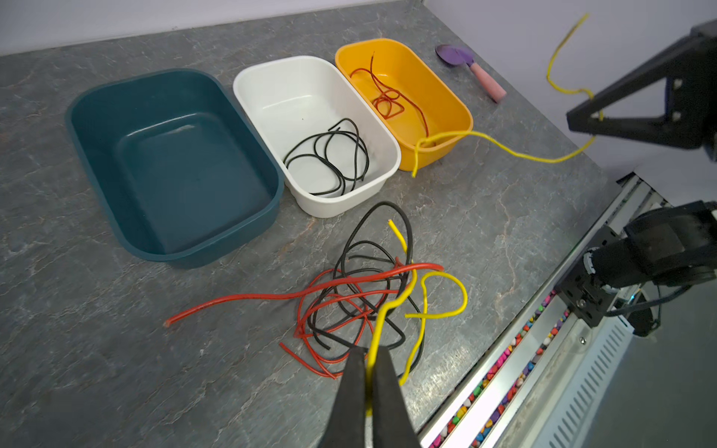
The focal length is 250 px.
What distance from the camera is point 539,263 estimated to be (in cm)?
40.4

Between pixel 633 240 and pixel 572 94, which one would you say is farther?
pixel 572 94

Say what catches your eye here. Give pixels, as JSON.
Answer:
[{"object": "separate yellow cable", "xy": [504, 146]}]

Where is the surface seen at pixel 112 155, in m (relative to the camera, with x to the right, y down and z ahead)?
(-0.320, -0.077, 0.321)

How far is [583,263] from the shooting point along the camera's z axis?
0.41 m

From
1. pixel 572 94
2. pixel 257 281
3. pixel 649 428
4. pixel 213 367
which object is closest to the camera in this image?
pixel 213 367

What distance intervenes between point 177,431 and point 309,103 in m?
0.44

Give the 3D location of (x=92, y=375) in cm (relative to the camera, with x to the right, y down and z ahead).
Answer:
(-25.6, 13.7, 23.8)

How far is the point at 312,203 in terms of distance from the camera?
0.30 meters

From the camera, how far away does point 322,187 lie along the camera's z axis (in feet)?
1.23

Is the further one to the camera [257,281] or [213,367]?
[257,281]

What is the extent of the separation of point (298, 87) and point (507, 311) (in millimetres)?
461

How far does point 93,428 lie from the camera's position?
22.3 centimetres

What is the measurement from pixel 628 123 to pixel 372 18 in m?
0.61

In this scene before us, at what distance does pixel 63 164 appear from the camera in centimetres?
31.7

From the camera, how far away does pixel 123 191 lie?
0.30 metres

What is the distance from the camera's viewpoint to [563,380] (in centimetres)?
32.8

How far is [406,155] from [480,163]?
0.595ft
